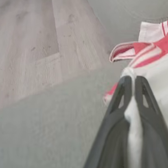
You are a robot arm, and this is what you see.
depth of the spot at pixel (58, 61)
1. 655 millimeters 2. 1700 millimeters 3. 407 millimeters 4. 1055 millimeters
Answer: 4. 1055 millimeters
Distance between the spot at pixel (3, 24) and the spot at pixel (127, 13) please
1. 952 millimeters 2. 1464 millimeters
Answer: 2. 1464 millimeters
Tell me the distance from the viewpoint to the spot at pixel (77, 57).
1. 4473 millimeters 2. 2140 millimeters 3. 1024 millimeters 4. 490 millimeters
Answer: 3. 1024 millimeters
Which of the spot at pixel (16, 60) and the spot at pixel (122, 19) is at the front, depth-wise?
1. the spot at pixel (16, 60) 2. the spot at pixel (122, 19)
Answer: 2. the spot at pixel (122, 19)
